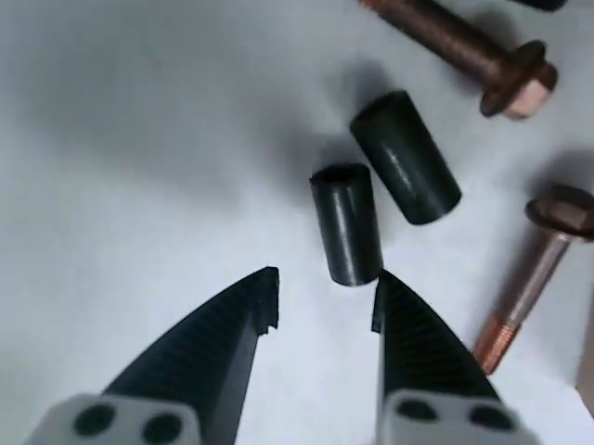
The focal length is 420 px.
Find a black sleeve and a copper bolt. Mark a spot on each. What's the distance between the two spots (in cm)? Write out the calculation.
Black sleeve: at (345, 223), depth ≈ 12.1 cm
Copper bolt: at (461, 45), depth ≈ 10.4 cm
Offset in the image plane ≈ 5.2 cm
Depth offset = 12.1 - 10.4 = 1.7 cm
Total distance = √(offset in the image plane² + depth offset²) = √(5.2² + 1.7²) = 5.5 cm
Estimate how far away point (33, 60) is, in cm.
12.1
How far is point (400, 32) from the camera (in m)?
0.11
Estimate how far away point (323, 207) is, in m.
0.12
